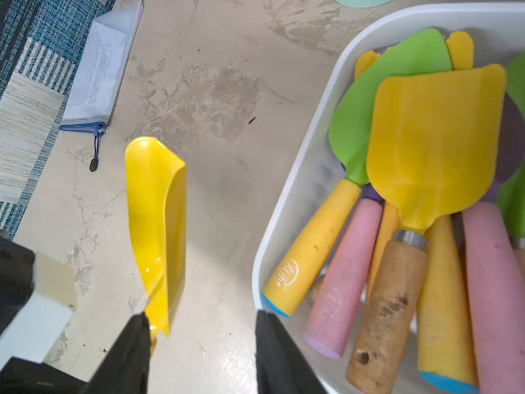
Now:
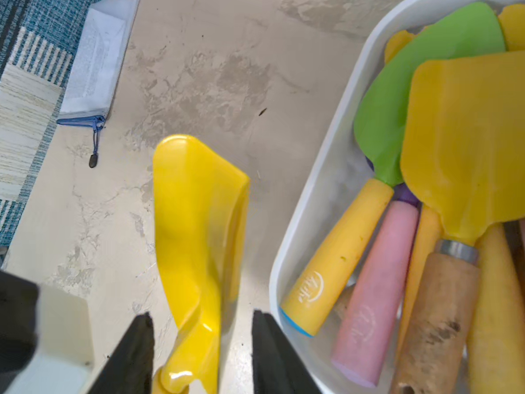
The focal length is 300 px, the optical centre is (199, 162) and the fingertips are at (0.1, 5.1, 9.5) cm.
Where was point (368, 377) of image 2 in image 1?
[334, 348]
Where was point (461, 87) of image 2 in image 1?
[415, 101]
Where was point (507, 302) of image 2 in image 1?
[448, 281]
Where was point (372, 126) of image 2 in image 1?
[344, 133]
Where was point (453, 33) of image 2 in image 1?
[409, 54]
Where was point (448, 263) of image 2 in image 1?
[401, 248]
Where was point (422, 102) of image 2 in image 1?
[384, 113]
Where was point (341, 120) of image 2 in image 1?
[316, 128]
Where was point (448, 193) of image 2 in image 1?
[405, 191]
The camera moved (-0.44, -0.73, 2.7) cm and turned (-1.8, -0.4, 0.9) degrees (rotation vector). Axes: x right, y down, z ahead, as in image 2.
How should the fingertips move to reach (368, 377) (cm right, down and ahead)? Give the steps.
Match in image 1: (334, 348)
Lens distortion: small
With the camera's turn undone = (334, 348) rotated by (1.8, 0.4, -0.9) degrees = (337, 334)
Parallax in y = 334 - 377 = -43 px
Pixels from centre = 334 - 162 = 172 px
Depth = (focal length * move down - pixels from centre * move ahead) / parallax = (300 * (-0.73) - 172 * 2.7) / (-43) = (-219 - 464.4) / (-43) = -683.4 / (-43) = 15.9 cm
Right of the camera ~ 9.0 cm
Down from the camera ~ 10.6 cm
Offset = (right, down, depth) - fingertips = (9.0, 10.6, 15.9) - (0.1, 5.1, 9.5) = (8.9, 5.5, 6.4) cm
Between the fingers? no
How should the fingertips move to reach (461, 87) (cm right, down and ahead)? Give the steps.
Match in image 1: (415, 101)
Lens distortion: small
With the camera's turn undone = (415, 101) rotated by (1.8, 0.4, -0.9) degrees = (419, 87)
Parallax in x = 419 - 461 = -42 px
Pixels from centre = 419 - 199 = 220 px
Depth = (focal length * move right - pixels from centre * move ahead) / parallax = (300 * (-0.44) - 220 * 2.7) / (-42) = (-132 - 594) / (-42) = -726 / (-42) = 17.3 cm
Right of the camera ~ 15.2 cm
Down from the camera ~ -4.0 cm
Offset = (right, down, depth) - fingertips = (15.2, -4.0, 17.3) - (0.1, 5.1, 9.5) = (15.1, -9.1, 7.8) cm
Between the fingers? no
